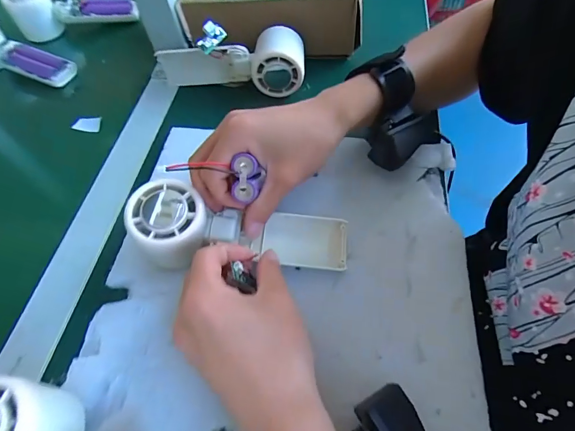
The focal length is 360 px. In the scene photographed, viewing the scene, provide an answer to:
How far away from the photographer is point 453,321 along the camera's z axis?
0.836 ft

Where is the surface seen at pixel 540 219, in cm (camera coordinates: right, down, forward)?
(16.0, 0.2, 22.9)

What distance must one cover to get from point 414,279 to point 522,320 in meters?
0.073

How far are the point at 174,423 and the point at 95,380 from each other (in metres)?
0.065

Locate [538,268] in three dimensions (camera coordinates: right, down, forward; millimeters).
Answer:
(162, 34, 233)

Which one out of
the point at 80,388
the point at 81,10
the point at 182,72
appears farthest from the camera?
the point at 81,10

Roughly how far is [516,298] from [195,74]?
391mm

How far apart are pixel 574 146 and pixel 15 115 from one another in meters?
0.807

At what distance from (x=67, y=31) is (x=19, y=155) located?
0.938 ft

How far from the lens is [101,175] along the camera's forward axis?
0.367 m

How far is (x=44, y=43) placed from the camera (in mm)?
526

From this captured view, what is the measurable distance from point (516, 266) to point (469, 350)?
68mm

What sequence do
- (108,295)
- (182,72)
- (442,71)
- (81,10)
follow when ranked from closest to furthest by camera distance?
(108,295), (442,71), (182,72), (81,10)

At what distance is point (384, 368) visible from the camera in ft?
0.801

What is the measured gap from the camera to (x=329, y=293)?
0.275 meters

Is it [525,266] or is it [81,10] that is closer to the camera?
[525,266]

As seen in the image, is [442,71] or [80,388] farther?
[442,71]

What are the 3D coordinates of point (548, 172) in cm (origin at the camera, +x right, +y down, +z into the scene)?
(16.0, -2.7, 22.2)

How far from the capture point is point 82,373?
0.253m

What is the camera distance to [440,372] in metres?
0.239

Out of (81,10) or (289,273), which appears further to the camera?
(81,10)

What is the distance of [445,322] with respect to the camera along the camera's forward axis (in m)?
0.255

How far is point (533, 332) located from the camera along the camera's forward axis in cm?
24.1
